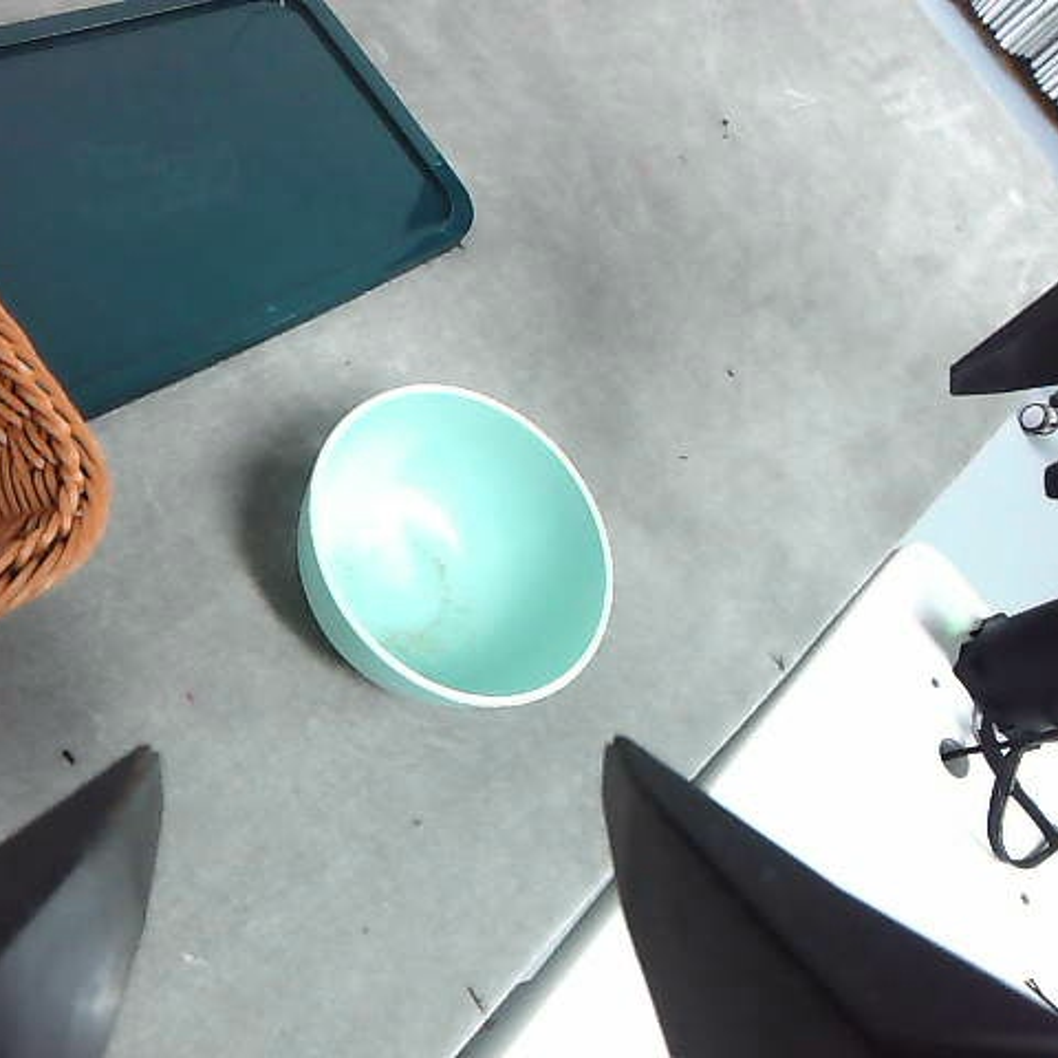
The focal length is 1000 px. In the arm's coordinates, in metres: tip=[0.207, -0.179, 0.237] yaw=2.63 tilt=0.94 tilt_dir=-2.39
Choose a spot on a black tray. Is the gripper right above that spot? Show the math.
Black tray: pixel (148, 186)
Spot straight below the gripper: (113, 969)
Error right in the image: about -0.027 m (measured in the arm's xy plane; from this camera angle, the point appears right of the landing spot)
Error up in the image: about 0.292 m
Image right, in the arm's axes = (cos(yaw), sin(yaw)) = (cos(2.63), sin(2.63)) = (-0.872, 0.490)
Image up, in the arm's axes = (-sin(yaw), cos(yaw)) = (-0.490, -0.872)
Move = error right * image right + error up * image up = -0.027 * (-0.872, 0.490) + 0.292 * (-0.490, -0.872) = (-0.120, -0.268) m
Target = tip + move = (0.207, -0.179) + (-0.120, -0.268) = (0.087, -0.447) m
Length of the move = sqrt((-0.120)^2 + (-0.268)^2) = 0.294 m
Lined up (within 0.02 m)? 0.294 >= 0.02, so no
